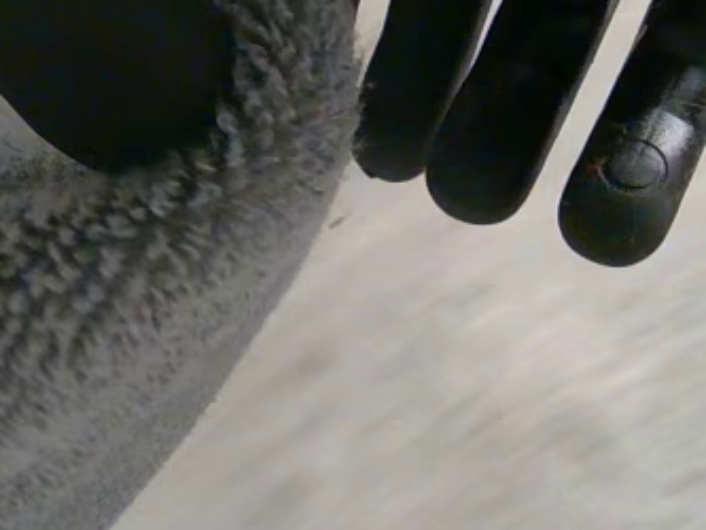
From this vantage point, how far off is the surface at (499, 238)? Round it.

59 cm.

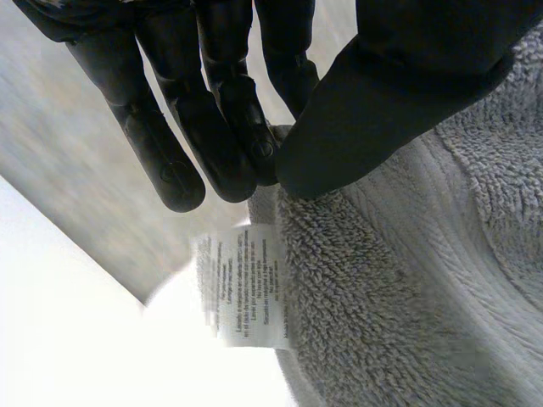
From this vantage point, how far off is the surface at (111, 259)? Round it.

69 cm.

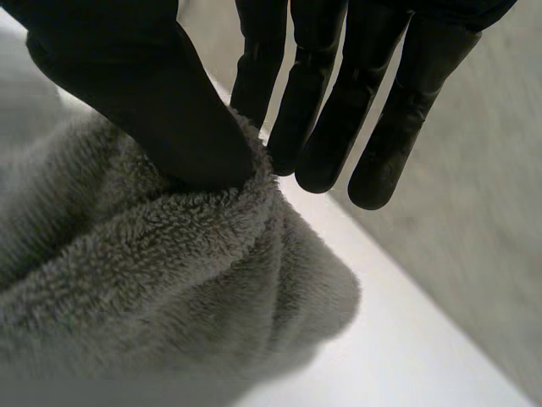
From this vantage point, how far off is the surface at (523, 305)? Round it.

52 cm.

